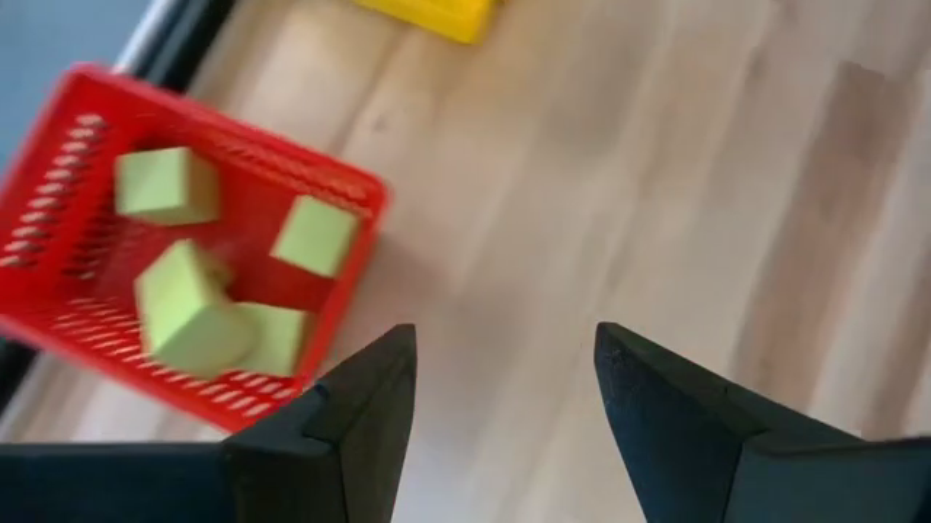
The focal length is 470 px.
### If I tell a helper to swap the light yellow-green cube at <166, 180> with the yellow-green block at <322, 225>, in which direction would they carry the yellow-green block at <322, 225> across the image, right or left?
left

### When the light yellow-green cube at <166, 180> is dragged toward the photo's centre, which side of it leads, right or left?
right

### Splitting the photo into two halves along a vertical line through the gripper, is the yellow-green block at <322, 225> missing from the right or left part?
right

